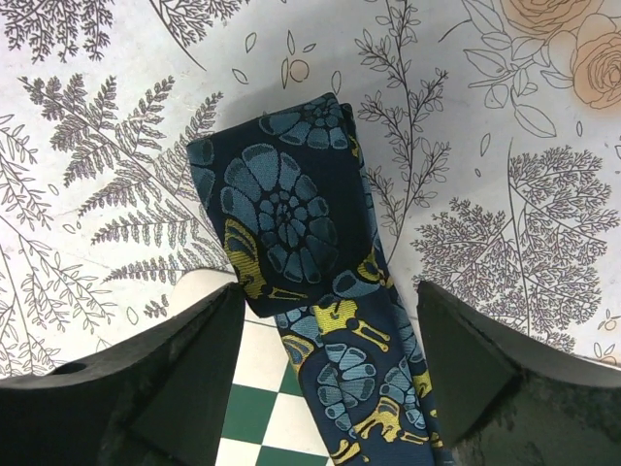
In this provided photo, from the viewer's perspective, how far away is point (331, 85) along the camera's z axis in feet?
0.506

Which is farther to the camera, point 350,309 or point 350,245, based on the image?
point 350,309

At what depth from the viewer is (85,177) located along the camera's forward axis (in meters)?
0.169

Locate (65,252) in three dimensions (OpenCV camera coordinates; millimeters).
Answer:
(-103, 8, 181)

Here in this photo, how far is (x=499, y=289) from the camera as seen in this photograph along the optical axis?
18.5 cm

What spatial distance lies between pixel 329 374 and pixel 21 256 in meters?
0.142

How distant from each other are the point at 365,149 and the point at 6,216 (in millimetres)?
148

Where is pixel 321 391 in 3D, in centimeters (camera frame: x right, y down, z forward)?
(0.5, 7.4, 19.4)

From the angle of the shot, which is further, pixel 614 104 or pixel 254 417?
pixel 254 417

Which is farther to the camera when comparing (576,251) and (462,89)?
(576,251)

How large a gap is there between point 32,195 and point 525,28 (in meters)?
0.198

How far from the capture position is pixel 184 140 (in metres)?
0.163

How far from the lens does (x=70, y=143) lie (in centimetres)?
16.4

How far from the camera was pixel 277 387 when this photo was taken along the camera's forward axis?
20.6 centimetres

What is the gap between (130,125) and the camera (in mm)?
161

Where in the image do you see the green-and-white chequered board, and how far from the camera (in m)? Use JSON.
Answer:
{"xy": [254, 398], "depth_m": 0.208}

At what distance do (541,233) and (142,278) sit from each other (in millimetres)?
174

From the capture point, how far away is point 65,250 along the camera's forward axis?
0.594 ft

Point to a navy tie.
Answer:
[280, 209]
